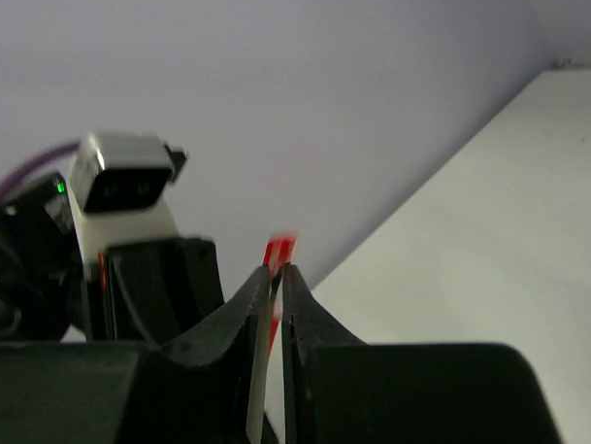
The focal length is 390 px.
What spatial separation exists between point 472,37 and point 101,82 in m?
0.571

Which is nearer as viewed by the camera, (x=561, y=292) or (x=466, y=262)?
(x=561, y=292)

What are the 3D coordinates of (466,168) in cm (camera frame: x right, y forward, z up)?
(25.8, 58.0, 8.1)

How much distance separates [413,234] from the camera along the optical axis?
56.2cm

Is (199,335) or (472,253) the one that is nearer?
(199,335)

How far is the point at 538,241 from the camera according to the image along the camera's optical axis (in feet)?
1.361

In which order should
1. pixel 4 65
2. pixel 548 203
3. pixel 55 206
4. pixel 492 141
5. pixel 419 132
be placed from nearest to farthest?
1. pixel 55 206
2. pixel 548 203
3. pixel 4 65
4. pixel 492 141
5. pixel 419 132

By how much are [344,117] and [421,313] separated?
329 mm

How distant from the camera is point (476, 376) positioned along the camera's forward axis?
0.105ft

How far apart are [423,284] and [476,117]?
358 mm

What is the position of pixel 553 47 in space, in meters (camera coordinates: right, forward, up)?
(0.445, 0.661, 0.301)

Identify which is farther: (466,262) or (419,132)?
(419,132)

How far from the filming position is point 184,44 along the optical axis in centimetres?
52.7

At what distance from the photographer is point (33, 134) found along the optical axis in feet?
1.686

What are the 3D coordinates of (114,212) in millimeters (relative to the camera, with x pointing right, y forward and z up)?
(-105, 220, 6)

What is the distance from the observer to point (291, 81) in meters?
0.579

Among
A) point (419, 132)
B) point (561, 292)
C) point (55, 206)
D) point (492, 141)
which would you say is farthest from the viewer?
point (419, 132)

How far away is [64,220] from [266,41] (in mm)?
415

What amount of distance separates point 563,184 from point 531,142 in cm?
10.6

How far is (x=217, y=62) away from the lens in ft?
1.791

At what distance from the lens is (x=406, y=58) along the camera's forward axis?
60.9 centimetres

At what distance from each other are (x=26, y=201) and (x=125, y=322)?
11.2 centimetres

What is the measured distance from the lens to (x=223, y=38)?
0.537 metres
